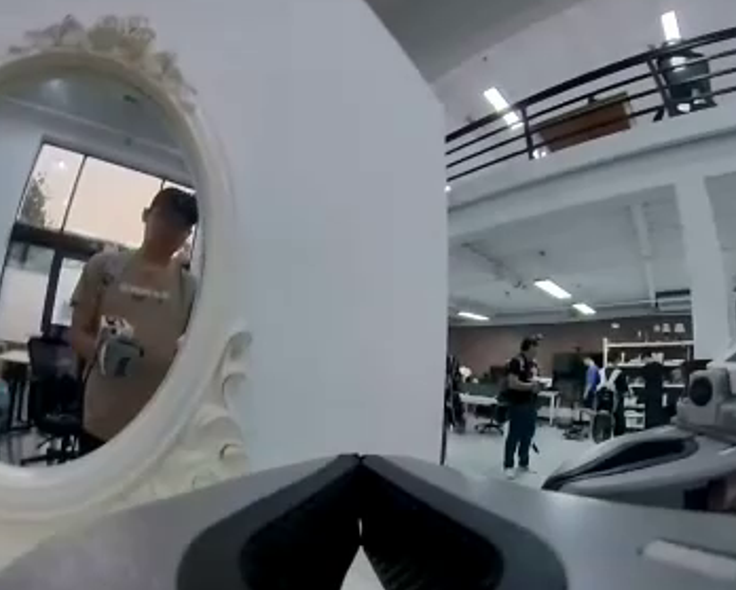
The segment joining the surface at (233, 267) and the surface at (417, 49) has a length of 4625 millimetres.
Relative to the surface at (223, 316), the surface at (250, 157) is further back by 97 millimetres.
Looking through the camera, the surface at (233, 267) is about 506 millimetres away.
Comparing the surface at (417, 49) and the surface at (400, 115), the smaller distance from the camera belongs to the surface at (400, 115).
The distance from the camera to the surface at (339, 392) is 664 millimetres.
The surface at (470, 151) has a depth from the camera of 3440 millimetres.
